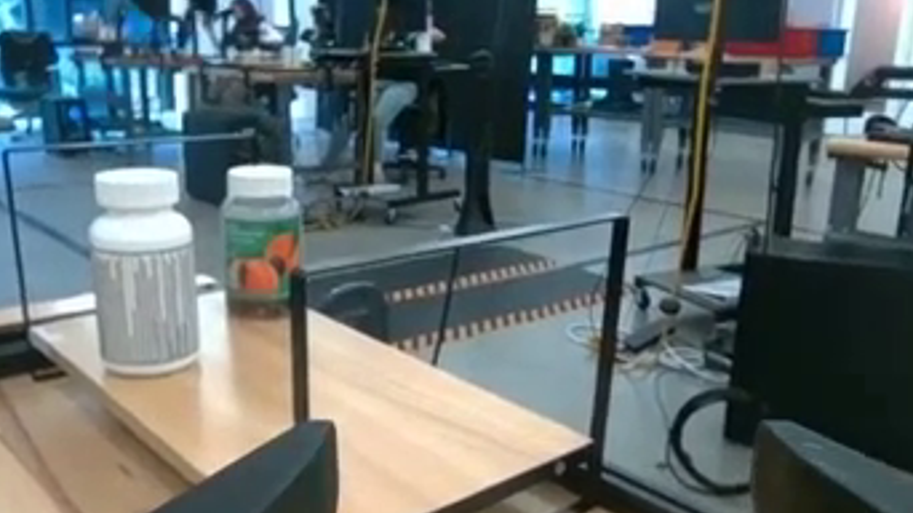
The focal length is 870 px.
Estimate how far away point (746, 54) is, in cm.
293.4
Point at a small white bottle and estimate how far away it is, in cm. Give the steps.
Pixel: (140, 231)
Opposite edges: (134, 170), (154, 375)
Size in the image = √((154 - 134)² + (375 - 170)²) = 206 px
Real size ≈ 13.6 cm
Distance = focal length × real size / size in the image = 870 × 13.6 / 206 = 57.4 cm
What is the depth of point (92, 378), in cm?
57.6
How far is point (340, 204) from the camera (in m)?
4.566
